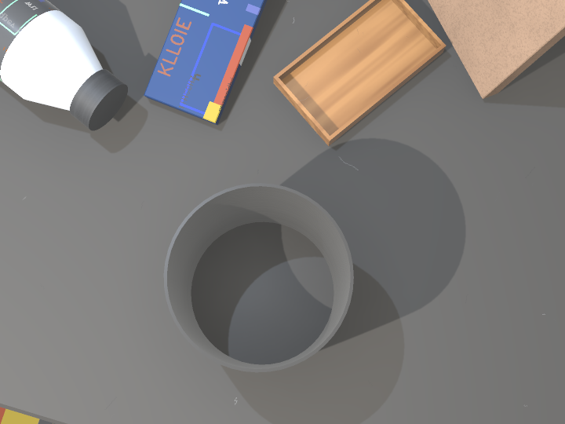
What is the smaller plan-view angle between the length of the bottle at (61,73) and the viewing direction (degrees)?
51°
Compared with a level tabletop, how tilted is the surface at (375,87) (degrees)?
0°
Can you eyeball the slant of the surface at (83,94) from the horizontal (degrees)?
17°
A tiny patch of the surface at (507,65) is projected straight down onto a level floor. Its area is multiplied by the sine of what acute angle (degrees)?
19°
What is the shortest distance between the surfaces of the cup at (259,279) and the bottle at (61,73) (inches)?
3.2 inches
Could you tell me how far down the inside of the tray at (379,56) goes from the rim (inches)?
0.3 inches
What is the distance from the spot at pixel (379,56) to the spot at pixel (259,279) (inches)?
5.5 inches
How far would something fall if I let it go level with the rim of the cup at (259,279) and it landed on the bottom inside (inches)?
2.8 inches
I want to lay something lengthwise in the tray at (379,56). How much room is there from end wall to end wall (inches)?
3.1 inches
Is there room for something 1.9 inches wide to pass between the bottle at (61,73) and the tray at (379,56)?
yes
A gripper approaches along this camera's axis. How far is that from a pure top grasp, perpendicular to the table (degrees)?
11°
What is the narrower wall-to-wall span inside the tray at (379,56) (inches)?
1.7 inches
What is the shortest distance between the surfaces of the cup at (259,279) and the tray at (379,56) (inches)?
1.9 inches
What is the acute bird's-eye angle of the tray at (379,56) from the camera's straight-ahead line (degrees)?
50°
